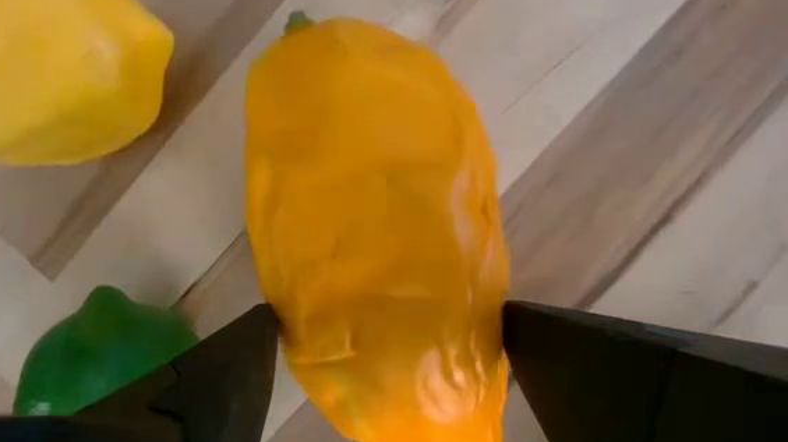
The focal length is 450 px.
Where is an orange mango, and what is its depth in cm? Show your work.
Pixel: (377, 234)
Endpoints: (253, 248), (506, 248)
Size in the image = 506 - 253 = 253 px
True size ≈ 5.7 cm
Distance = focal length · true size / size in the image = 450 · 5.7 / 253 = 10.1 cm
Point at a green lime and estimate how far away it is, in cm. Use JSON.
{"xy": [98, 356], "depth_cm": 11.1}
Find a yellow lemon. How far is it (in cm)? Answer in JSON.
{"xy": [28, 75], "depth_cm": 10.3}
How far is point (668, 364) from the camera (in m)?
0.062
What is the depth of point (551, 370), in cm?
8.5
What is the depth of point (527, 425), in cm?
14.2
